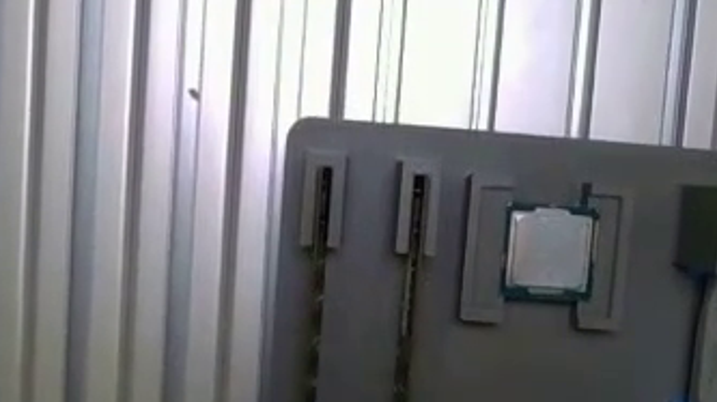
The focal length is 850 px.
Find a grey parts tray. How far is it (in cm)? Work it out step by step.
Location: (547, 379)
Edges: (273, 335), (688, 374)
Apparent size = √((688 - 273)² + (374 - 335)²) = 417 px
Actual size ≈ 17.1 cm
Depth = focal length · actual size / apparent size = 850 · 17.1 / 417 = 34.9 cm
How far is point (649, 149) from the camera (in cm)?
34.1
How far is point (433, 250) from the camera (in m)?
0.320
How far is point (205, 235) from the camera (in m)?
0.345
